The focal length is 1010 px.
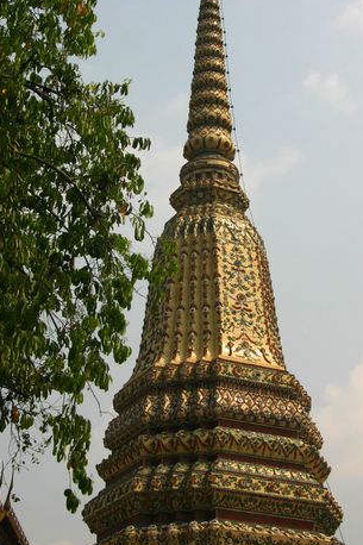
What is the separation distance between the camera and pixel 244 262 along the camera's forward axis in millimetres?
21431

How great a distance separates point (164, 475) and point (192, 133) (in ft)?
29.9

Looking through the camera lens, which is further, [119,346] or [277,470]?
[277,470]

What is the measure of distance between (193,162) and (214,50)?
10.6ft

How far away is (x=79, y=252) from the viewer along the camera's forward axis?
9.84m

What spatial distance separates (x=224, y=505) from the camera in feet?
56.7

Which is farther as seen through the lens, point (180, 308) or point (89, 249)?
point (180, 308)

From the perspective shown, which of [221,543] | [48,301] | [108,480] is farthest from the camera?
[108,480]

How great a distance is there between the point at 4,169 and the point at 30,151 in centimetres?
88

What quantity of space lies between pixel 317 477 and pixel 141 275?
1130 cm

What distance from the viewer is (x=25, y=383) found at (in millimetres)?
9744

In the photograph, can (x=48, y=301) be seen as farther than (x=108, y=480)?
No

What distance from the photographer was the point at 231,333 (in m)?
20.1

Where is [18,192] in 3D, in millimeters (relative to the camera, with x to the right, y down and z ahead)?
(-1483, -732, 9204)

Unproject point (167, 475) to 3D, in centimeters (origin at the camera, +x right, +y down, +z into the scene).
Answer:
(-25, 357, 1803)

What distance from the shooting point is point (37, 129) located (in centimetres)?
949

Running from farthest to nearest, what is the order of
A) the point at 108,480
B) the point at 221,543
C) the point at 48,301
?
the point at 108,480 > the point at 221,543 > the point at 48,301

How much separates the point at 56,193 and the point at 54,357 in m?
1.57

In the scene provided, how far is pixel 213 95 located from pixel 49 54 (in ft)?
49.4

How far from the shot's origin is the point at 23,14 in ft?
29.7

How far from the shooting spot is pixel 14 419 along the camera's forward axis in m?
9.87

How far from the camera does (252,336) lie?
2023 cm

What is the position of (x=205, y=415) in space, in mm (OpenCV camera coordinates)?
(436, 2604, 18547)
